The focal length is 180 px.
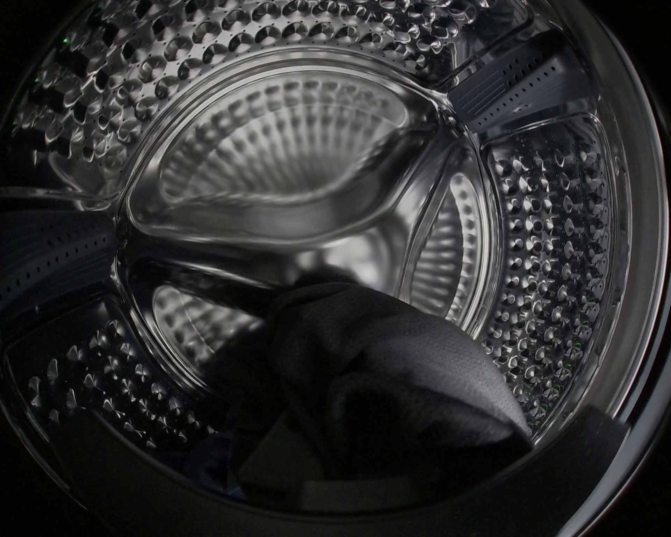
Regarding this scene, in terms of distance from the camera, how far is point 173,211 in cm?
13.0

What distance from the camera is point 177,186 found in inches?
5.08

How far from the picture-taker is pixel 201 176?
13.2 centimetres

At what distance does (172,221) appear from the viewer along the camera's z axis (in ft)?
0.422
